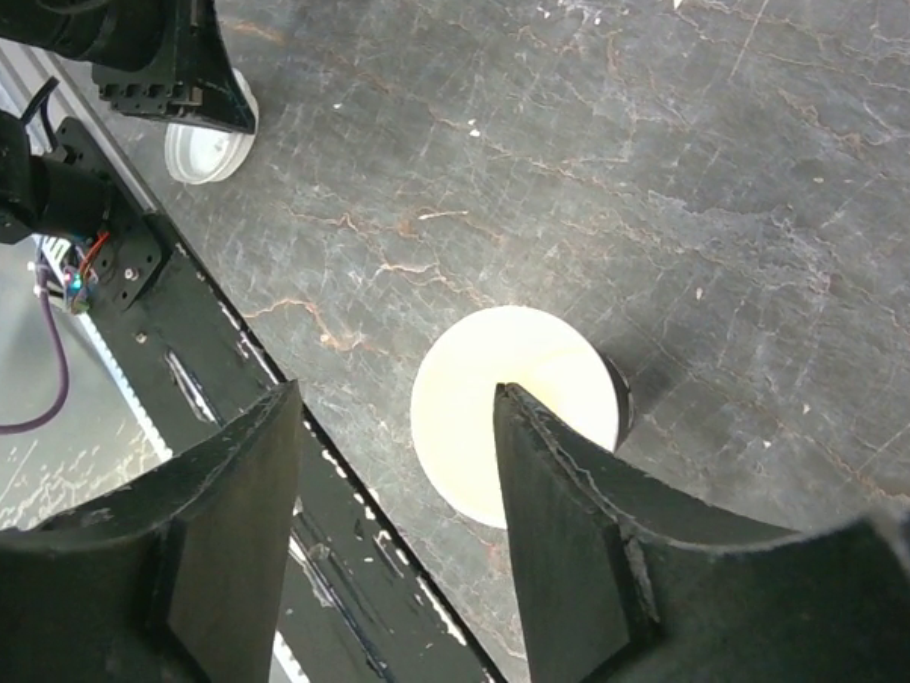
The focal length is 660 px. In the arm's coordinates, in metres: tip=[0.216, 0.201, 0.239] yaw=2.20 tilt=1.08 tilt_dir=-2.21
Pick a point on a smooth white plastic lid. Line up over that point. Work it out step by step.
Smooth white plastic lid: at (207, 153)
Where the gripper would land: (608, 395)
Error right in the image ~ -0.288 m
Error up in the image ~ 0.181 m
Image right, in the arm's axes = (cos(yaw), sin(yaw)) = (cos(2.20), sin(2.20)) = (-0.589, 0.808)
Image up, in the arm's axes = (-sin(yaw), cos(yaw)) = (-0.808, -0.589)
Move = error right * image right + error up * image up = -0.288 * (-0.589, 0.808) + 0.181 * (-0.808, -0.589) = (0.023, -0.339) m
Target = tip + move = (0.216, 0.201) + (0.023, -0.339) = (0.239, -0.138) m
Distance to move = sqrt(0.023**2 + (-0.339)**2) = 0.340 m
Lined up to begin with (within 0.02 m)? 0.340 >= 0.02, so no
